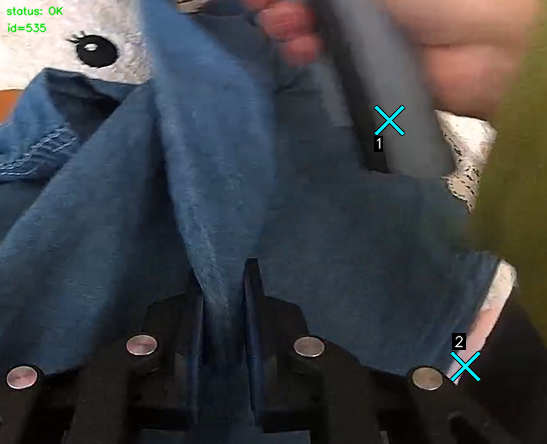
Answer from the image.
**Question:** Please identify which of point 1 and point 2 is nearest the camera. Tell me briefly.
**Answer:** point 1

